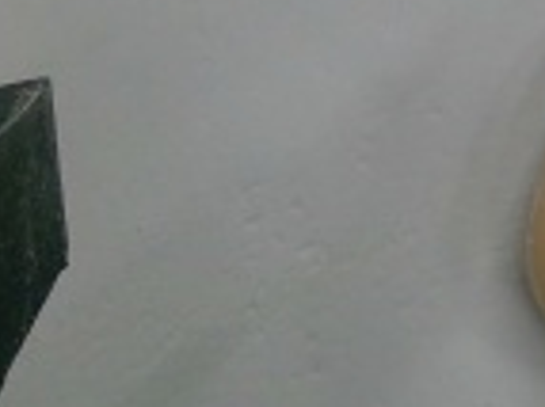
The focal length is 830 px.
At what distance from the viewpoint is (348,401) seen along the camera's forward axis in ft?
0.53

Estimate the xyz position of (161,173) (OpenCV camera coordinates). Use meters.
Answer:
(-0.023, -0.007, 0.176)

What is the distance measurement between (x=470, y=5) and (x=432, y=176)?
0.04 m

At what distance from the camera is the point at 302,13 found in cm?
18.8

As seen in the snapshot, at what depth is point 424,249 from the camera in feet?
0.56

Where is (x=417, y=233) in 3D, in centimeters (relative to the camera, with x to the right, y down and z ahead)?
(3.0, 0.6, 17.1)

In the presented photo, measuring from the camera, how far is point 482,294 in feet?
0.55

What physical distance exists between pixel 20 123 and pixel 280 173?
3.45 inches

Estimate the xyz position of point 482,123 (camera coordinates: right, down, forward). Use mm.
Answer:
(46, -18, 179)

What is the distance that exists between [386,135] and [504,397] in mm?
59

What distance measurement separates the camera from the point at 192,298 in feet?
0.55

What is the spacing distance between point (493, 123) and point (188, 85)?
0.222ft

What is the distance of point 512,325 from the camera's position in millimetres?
165

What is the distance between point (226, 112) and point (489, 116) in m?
0.06

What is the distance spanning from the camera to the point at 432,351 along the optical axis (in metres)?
0.16

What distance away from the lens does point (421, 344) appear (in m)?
0.16

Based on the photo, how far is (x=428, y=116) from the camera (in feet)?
0.59
